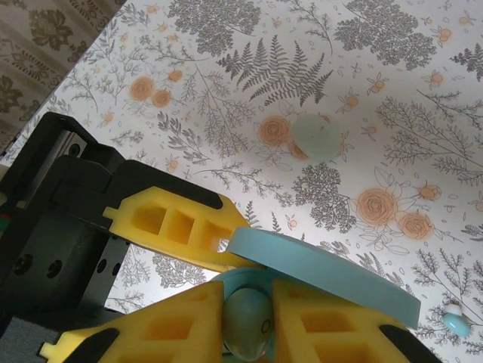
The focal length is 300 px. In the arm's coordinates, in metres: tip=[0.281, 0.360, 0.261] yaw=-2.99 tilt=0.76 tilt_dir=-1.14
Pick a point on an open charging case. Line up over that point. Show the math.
Open charging case: at (324, 272)
Where the gripper would land: (247, 293)
Error right in the picture ≈ 0.024 m
Error up in the picture ≈ 0.006 m
Picture right, in the arm's axes = (cos(yaw), sin(yaw)) = (cos(-2.99), sin(-2.99)) = (-0.989, -0.151)
Picture up, in the arm's axes = (-sin(yaw), cos(yaw)) = (0.151, -0.989)
Move = error right × picture right + error up × picture up = 0.024 × (-0.989, -0.151) + 0.006 × (0.151, -0.989) = (-0.023, -0.010) m
Target = tip + move = (0.281, 0.360) + (-0.023, -0.010) = (0.258, 0.350) m
Distance to move = √((-0.023)² + (-0.010)²) = 0.025 m
Already lined up (within 0.02 m)? 0.025 ≥ 0.02, so no
